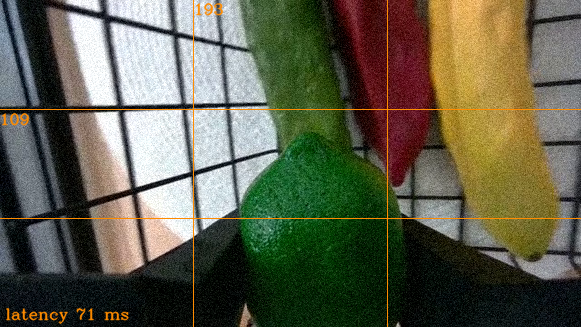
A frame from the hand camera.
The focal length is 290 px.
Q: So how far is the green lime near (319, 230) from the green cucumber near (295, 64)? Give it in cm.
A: 9 cm.
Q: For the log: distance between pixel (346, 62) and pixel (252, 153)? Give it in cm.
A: 8 cm.
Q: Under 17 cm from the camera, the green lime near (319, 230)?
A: Yes.
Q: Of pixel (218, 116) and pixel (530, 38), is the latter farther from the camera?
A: No.
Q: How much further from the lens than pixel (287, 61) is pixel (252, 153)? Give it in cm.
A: 4 cm.
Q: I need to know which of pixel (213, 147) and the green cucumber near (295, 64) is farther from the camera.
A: Pixel (213, 147).
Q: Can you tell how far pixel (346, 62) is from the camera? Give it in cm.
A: 15 cm.
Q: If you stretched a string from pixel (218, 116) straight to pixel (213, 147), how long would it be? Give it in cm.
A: 2 cm.
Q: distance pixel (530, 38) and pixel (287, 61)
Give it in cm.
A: 11 cm.
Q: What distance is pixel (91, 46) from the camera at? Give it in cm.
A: 20 cm.
